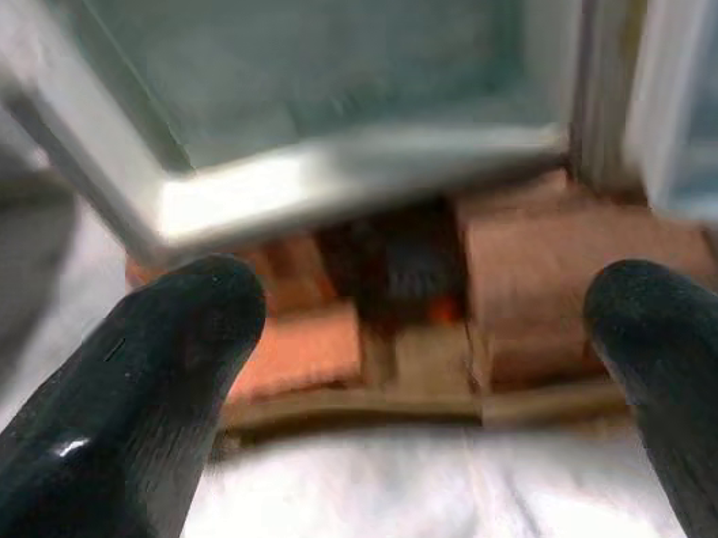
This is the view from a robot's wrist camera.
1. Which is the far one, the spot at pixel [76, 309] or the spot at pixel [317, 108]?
spot at pixel [76, 309]
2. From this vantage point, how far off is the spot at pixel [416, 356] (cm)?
68.6
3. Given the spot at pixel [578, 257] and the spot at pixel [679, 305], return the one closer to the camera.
spot at pixel [679, 305]
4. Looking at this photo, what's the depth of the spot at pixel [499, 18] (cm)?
51.6
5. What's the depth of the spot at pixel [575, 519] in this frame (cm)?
54.7
